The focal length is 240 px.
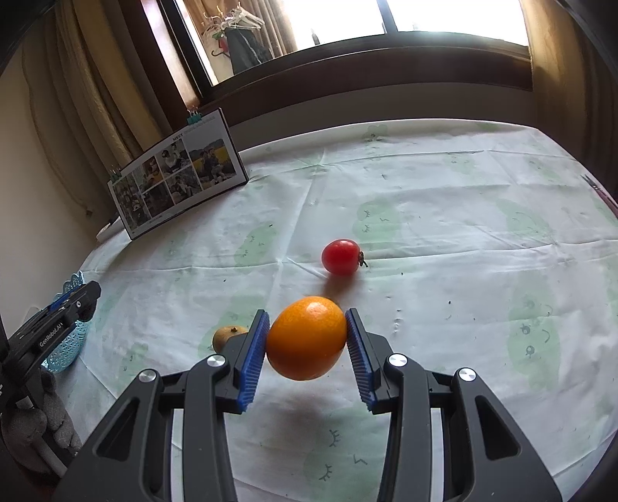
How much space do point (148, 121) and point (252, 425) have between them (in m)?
0.961

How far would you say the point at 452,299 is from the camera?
0.134 m

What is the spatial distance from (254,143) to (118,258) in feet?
1.839

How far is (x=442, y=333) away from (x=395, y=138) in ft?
1.061

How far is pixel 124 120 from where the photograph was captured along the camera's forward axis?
57.8 centimetres

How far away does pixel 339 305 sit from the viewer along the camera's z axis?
6.40 inches

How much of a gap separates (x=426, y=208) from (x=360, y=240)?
75mm

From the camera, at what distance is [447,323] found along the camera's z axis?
0.125 meters

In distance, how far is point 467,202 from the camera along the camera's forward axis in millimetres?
191

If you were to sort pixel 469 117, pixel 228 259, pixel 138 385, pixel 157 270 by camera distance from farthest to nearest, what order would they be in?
pixel 469 117 > pixel 157 270 > pixel 228 259 > pixel 138 385

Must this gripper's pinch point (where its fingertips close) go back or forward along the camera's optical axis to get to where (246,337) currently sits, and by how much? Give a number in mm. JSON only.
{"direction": "back", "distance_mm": 35}

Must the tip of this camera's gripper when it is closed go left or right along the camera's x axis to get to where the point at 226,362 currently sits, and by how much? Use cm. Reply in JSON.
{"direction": "left", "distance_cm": 2.9}

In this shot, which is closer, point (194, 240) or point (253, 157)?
point (194, 240)

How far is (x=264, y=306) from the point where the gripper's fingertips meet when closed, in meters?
0.064

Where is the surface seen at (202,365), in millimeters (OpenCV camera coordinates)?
(-36, 39, 71)

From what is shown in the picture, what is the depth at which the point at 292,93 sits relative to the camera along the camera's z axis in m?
0.591

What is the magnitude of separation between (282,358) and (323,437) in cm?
5.7

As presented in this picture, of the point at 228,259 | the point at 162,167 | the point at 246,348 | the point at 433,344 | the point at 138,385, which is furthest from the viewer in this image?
the point at 162,167

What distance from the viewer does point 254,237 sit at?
10.09 inches

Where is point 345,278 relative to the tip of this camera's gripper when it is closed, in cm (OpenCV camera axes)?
(2.8, -1.8, 4.8)

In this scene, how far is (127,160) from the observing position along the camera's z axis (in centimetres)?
64.8

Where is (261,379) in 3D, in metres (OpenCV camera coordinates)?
(-0.030, 0.082, 0.139)

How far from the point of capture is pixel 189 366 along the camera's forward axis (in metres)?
0.159

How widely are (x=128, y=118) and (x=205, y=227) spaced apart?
0.729 metres

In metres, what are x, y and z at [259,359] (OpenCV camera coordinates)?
(-0.020, 0.045, 0.093)

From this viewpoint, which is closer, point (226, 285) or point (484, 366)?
point (484, 366)

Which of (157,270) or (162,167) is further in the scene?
(162,167)
